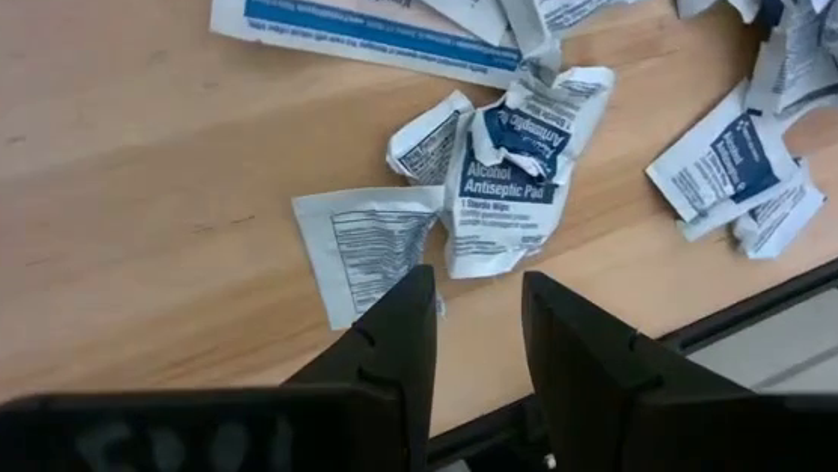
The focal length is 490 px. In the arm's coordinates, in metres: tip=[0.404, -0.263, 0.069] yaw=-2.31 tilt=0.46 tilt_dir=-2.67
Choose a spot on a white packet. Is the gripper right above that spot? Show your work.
White packet: at (357, 245)
Going straight down, the gripper lands at: (411, 203)
Gap right in the image ≈ -0.017 m
Gap up in the image ≈ -0.011 m
Image right, in the arm's axes = (cos(yaw), sin(yaw)) = (cos(-2.31), sin(-2.31)) = (-0.674, -0.739)
Image up, in the arm's axes = (-sin(yaw), cos(yaw)) = (0.739, -0.674)
Move = gap right · image right + gap up · image up = -0.017 · (-0.674, -0.739) + (-0.011) · (0.739, -0.674) = (0.003, 0.020) m
Target = tip + move = (0.404, -0.263) + (0.003, 0.020) = (0.407, -0.243) m
Distance to move = √(0.003² + 0.020²) = 0.02022 m
Lined up (within 0.02 m)? 0.02022 ≥ 0.02, so no
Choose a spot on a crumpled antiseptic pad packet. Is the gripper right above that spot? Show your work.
Crumpled antiseptic pad packet: at (519, 172)
Going straight down, the gripper lands at: (411, 203)
Gap right in the image ≈ 0.037 m
Gap up in the image ≈ 0.004 m
Image right, in the arm's axes = (cos(yaw), sin(yaw)) = (cos(-2.31), sin(-2.31)) = (-0.674, -0.739)
Image up, in the arm's axes = (-sin(yaw), cos(yaw)) = (0.739, -0.674)
Move = gap right · image right + gap up · image up = 0.037 · (-0.674, -0.739) + 0.004 · (0.739, -0.674) = (-0.022, -0.030) m
Target = tip + move = (0.404, -0.263) + (-0.022, -0.030) = (0.382, -0.293) m
Distance to move = √((-0.022)² + (-0.030)²) = 0.037 m
Lined up (within 0.02 m)? 0.037 ≥ 0.02, so no
